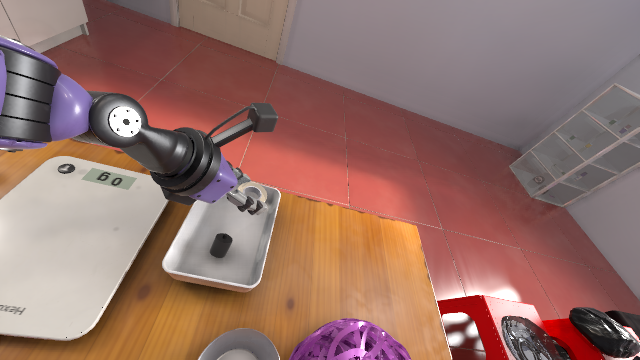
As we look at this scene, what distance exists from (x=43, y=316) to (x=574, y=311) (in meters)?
1.32

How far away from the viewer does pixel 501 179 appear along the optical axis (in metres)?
2.14

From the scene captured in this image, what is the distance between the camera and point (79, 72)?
4.276 feet

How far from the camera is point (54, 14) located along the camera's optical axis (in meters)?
1.27

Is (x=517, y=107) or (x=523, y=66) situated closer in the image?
(x=523, y=66)

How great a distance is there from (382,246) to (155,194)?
0.40m

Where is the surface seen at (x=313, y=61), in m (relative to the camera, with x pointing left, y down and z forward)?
(0.056, -1.021, 2.130)

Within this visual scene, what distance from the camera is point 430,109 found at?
2.42 m

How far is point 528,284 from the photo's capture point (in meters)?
1.41

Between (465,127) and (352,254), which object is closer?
(352,254)

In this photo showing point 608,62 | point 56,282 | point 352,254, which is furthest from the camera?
point 608,62

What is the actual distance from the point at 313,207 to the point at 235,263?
0.18 m

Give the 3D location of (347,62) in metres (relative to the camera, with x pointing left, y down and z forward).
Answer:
(-0.237, -1.011, 2.125)

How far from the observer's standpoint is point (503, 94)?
7.474 feet

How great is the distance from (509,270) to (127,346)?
1777 millimetres

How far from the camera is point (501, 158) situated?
243.8cm

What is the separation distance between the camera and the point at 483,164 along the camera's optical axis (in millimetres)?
2215

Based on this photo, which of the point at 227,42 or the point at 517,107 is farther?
the point at 517,107

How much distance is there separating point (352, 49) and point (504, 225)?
1753mm

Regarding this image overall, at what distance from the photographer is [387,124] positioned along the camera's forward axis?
2.09 metres

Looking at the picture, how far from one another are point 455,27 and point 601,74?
1408 millimetres

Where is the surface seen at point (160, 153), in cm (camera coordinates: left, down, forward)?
(13.0, -2.2, 20.1)

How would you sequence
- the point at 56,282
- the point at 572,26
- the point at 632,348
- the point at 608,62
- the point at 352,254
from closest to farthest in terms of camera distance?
the point at 56,282 < the point at 352,254 < the point at 632,348 < the point at 572,26 < the point at 608,62
